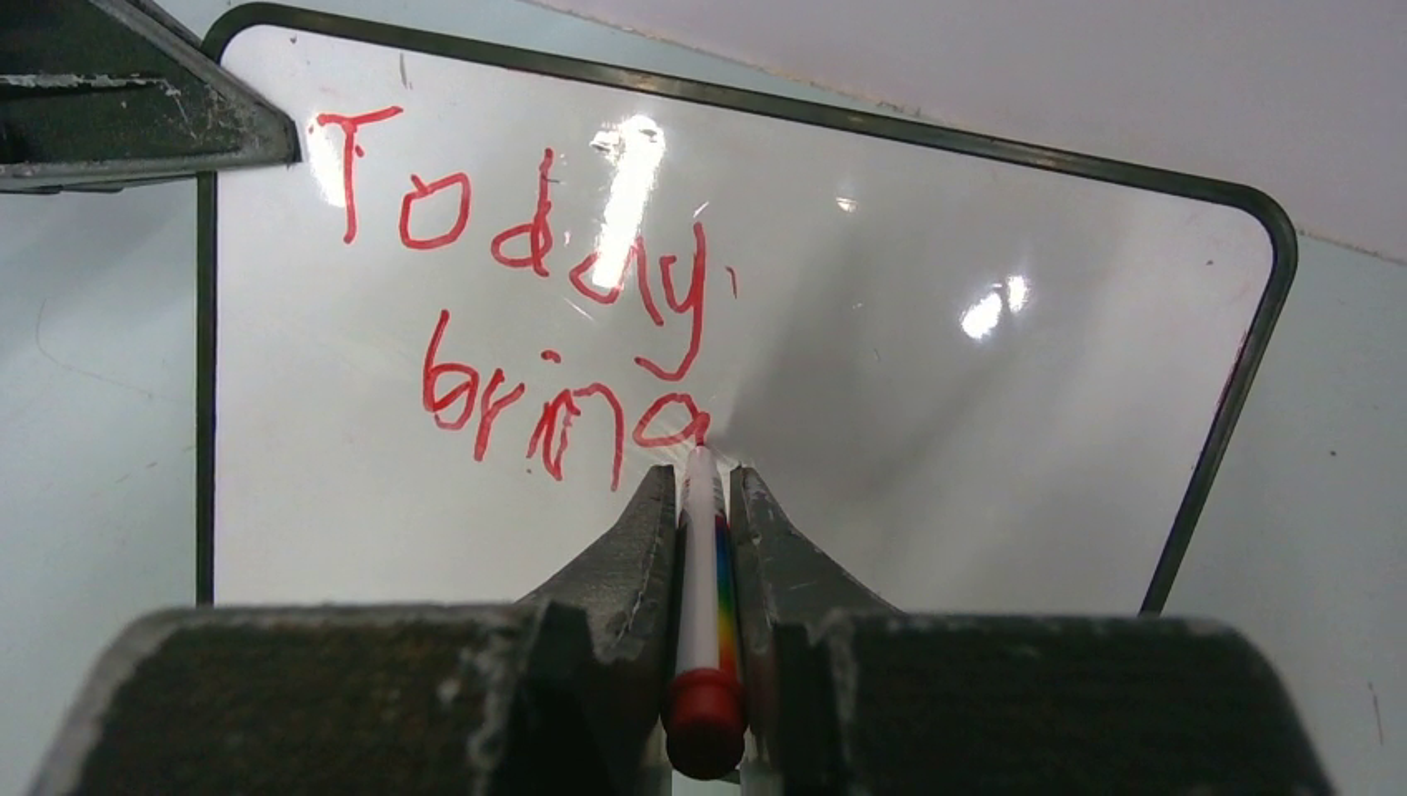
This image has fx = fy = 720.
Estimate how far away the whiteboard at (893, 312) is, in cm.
20.2
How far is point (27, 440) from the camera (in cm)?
30.8
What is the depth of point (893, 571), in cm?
21.2
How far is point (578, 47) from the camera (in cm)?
52.5
